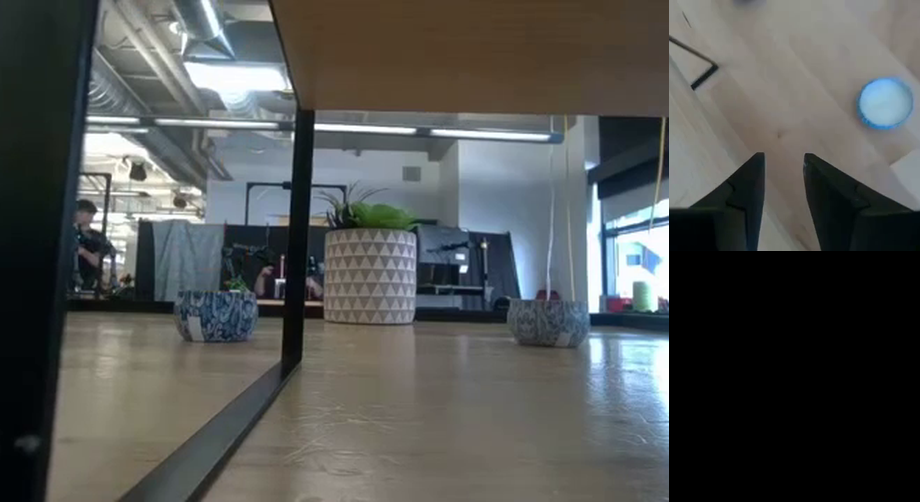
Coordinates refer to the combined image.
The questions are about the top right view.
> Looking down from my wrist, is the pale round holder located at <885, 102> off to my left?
no
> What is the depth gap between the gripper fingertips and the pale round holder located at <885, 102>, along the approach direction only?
approximately 0.163 m
